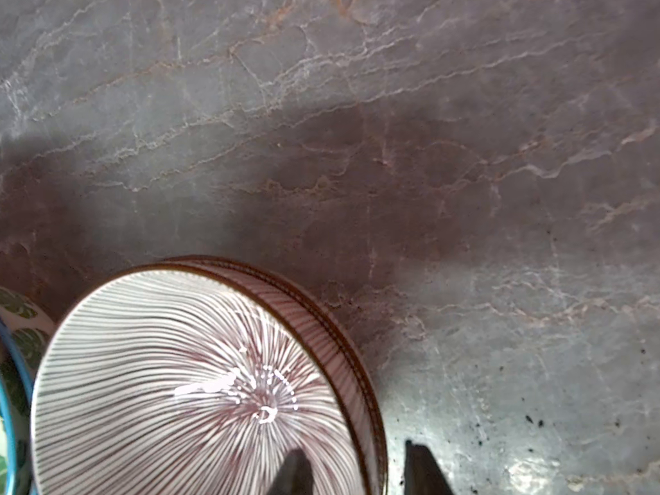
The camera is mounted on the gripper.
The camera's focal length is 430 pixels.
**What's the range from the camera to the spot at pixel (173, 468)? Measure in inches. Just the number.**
6.3

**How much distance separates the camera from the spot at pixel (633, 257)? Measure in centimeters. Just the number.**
15.8

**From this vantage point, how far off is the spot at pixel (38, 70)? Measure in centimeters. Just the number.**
21.6

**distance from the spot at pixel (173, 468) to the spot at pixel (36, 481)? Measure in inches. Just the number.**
1.6

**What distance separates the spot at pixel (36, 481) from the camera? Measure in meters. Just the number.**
0.141

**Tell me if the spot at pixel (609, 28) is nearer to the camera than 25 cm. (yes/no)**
yes

